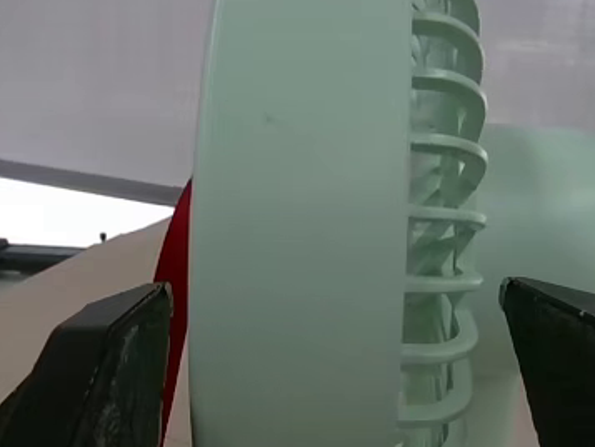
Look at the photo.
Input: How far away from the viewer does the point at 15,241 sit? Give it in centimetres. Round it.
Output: Approx. 79 cm
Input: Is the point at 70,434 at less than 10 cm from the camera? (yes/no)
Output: Yes
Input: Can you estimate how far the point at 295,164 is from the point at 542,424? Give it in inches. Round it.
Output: Approx. 2 in
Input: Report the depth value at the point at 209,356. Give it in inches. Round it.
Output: Approx. 3 in
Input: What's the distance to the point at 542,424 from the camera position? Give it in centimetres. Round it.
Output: Approx. 9 cm
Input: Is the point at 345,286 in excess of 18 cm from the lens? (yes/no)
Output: No
